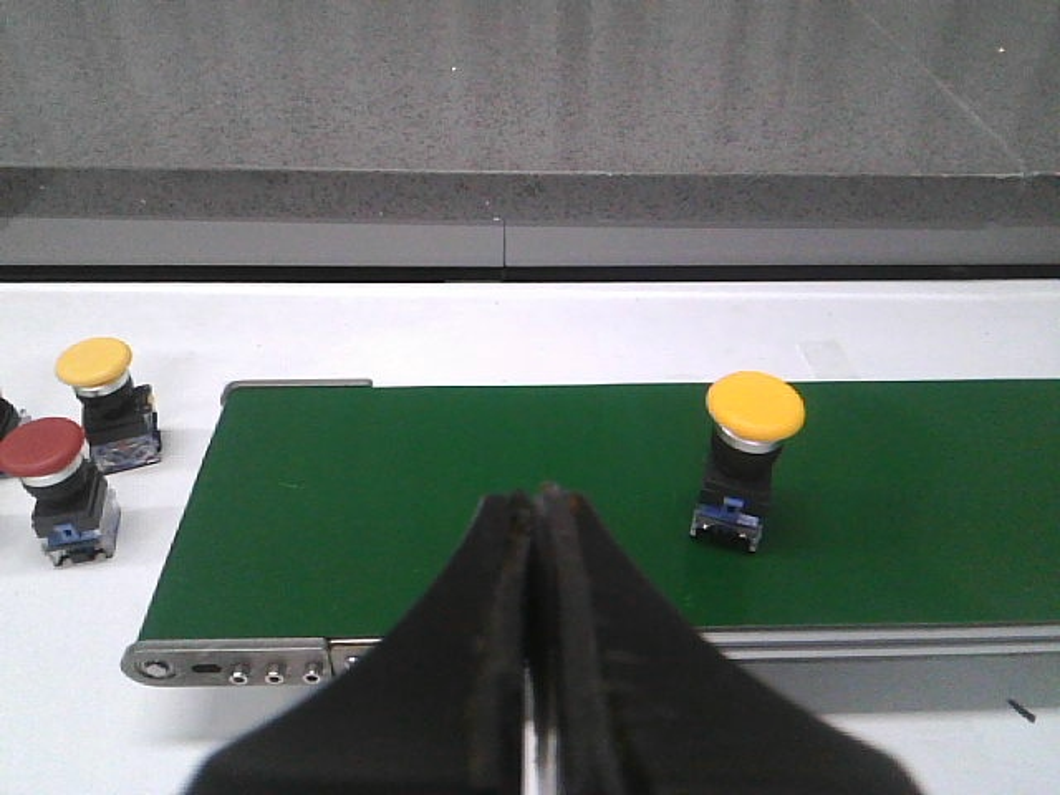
Measured point to point, the red button located at (x=38, y=448) and the yellow-capped button located at (x=759, y=406) are 33 cm apart.
The span of the yellow-capped button located at (x=759, y=406) from edge to edge is 4 cm.
From the look of it, the yellow-capped button located at (x=759, y=406) is 34 cm from the camera.
